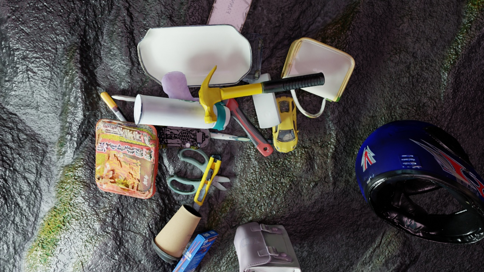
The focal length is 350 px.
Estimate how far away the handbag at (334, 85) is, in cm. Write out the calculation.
Opposite edges: (331, 46), (302, 114)
Physical span across the line of sight ≈ 18.6 cm
Span in pixels = sqrt((331 - 302)^2 + (114 - 46)^2) = 74 px
Depth = focal length * physical span / span in pixels = 350 * 18.6 / 74 = 88.0 cm
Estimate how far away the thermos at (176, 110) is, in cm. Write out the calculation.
Opposite edges: (133, 108), (230, 116)
Physical span across the line of sight ≈ 22.9 cm
Span in pixels = sqrt((230 - 133)^2 + (116 - 108)^2) = 97 px
Depth = focal length * physical span / span in pixels = 350 * 22.9 / 97 = 82.6 cm
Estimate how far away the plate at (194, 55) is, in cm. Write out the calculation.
Opposite edges: (138, 57), (252, 52)
Physical span across the line of sight ≈ 26.9 cm
Span in pixels = sqrt((252 - 138)^2 + (57 - 52)^2) = 114 px
Depth = focal length * physical span / span in pixels = 350 * 26.9 / 114 = 82.6 cm
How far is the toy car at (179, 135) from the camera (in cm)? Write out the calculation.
Opposite edges: (158, 136), (210, 137)
Physical span across the line of sight ≈ 13.4 cm
Span in pixels = sqrt((210 - 158)^2 + (137 - 136)^2) = 52 px
Depth = focal length * physical span / span in pixels = 350 * 13.4 / 52 = 90.2 cm
